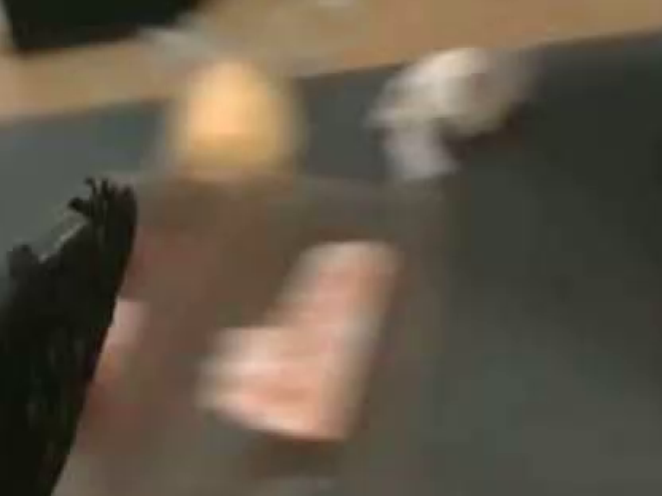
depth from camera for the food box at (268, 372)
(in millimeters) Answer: 337 mm
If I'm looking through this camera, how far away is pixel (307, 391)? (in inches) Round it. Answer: 13 in
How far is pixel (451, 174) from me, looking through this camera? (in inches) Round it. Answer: 18 in
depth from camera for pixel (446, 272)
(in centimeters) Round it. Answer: 38 cm
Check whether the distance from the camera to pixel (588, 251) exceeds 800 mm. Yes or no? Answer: no
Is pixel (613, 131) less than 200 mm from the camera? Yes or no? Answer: no
